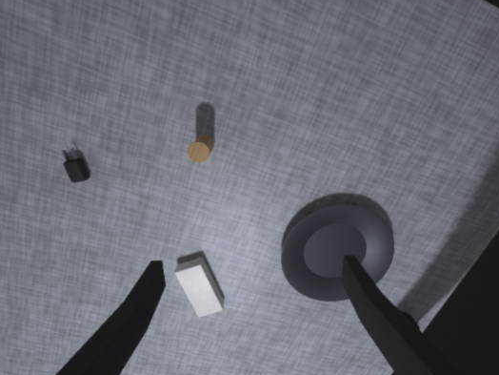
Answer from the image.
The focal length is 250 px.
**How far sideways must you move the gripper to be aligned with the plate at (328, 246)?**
right by 13.2 centimeters

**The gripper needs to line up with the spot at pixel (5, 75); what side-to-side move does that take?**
left by 32.4 centimeters

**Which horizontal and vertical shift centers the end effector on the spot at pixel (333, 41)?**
right by 11.3 centimeters and up by 16.1 centimeters

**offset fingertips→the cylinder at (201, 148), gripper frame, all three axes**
left by 6.4 centimeters, up by 2.8 centimeters and forward by 19.7 centimeters

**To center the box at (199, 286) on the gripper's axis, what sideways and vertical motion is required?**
left by 9.1 centimeters and down by 22.1 centimeters

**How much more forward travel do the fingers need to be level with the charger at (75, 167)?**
23.1 centimeters

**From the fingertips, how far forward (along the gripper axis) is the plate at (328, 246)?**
24.6 centimeters

